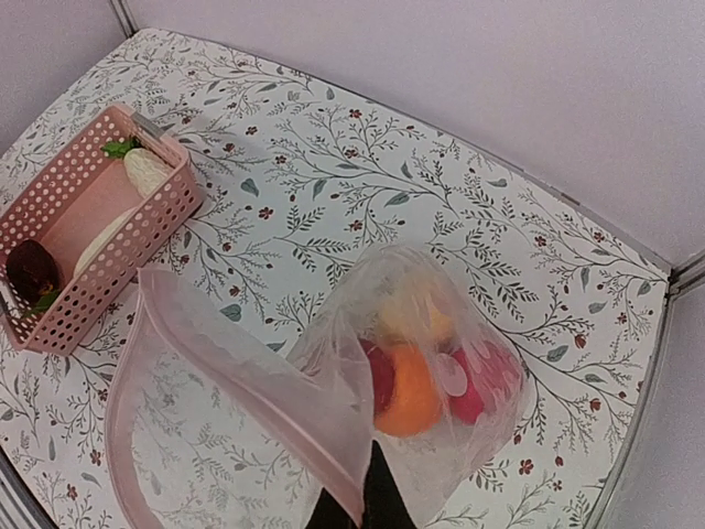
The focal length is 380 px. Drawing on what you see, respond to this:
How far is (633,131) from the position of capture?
319mm

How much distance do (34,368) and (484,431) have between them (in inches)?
20.71

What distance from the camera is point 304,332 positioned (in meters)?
0.368

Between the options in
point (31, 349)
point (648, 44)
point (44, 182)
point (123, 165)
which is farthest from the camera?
point (123, 165)

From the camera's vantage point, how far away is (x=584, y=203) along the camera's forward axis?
17.54 inches

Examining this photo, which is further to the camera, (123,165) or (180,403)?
(123,165)

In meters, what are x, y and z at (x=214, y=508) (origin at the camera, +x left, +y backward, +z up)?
(0.136, -0.294, -0.239)

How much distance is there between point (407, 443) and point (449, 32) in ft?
1.414

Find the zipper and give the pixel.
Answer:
(243, 369)

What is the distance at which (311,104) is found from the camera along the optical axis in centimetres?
50.6

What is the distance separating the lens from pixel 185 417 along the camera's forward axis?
33.2 cm

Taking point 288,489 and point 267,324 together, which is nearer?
point 288,489

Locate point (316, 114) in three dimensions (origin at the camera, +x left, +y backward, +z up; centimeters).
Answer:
(5.2, -49.7, 20.7)

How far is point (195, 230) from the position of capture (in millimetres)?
422

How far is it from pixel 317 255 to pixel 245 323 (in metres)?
0.107

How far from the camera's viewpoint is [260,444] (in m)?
0.324

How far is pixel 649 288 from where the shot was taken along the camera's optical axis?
0.383 meters

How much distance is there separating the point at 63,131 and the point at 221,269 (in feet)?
1.553
